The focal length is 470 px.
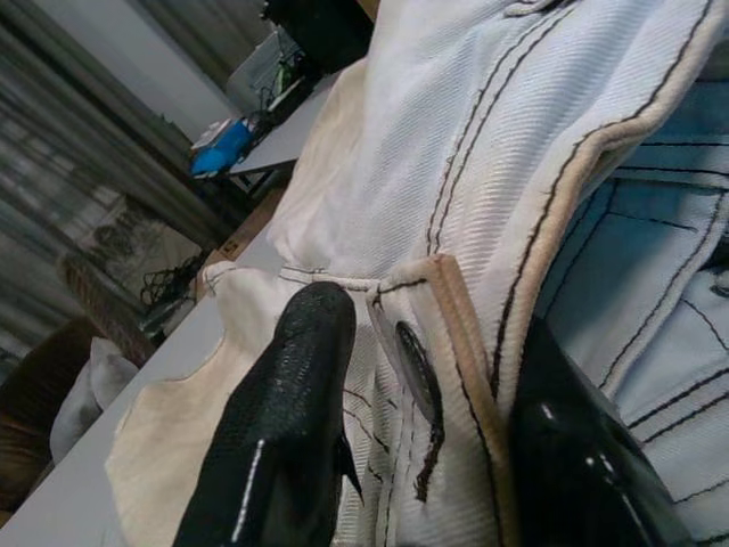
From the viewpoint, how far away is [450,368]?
61 mm

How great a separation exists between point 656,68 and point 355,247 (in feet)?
0.283

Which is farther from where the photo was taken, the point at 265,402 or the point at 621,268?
the point at 621,268

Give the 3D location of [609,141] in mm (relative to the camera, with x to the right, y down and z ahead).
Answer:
(37, -21, 70)

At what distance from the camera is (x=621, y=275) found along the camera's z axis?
0.095 m

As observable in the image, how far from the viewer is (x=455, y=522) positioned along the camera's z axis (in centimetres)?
6.2

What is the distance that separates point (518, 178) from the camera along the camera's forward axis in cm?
7.6

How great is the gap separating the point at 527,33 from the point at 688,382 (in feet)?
0.256

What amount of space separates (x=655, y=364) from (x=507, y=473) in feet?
0.150

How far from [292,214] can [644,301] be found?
23.2 cm

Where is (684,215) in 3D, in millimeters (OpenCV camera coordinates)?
(65, -12, 94)

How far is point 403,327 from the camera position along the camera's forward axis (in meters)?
0.076

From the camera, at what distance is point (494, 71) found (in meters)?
0.104

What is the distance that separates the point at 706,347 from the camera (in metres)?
0.082

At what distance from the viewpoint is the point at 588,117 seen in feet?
0.252

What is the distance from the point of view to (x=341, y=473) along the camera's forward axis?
0.209 ft

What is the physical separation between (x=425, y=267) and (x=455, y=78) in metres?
0.073

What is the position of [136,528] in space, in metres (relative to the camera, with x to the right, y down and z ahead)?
(-0.145, 0.158, 0.288)

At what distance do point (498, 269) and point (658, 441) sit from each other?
47 mm

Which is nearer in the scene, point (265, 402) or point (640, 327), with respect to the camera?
point (265, 402)
